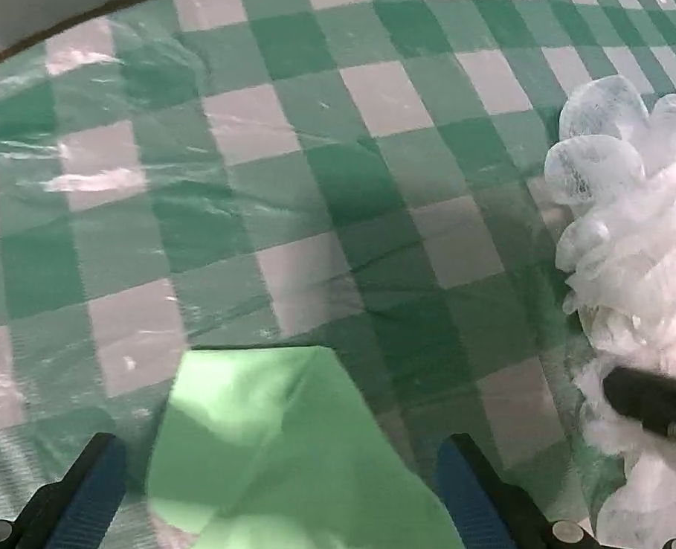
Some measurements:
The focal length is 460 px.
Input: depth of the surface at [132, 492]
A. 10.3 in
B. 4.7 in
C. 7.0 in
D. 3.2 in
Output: B
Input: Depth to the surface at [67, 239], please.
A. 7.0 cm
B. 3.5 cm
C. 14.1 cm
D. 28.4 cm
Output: C
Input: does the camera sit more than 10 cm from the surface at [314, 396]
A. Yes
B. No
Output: A
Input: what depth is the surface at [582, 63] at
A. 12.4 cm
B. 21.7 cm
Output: B
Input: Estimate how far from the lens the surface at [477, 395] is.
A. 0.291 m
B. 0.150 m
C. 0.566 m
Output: B
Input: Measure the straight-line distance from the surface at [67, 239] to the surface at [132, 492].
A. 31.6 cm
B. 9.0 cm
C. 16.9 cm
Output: B
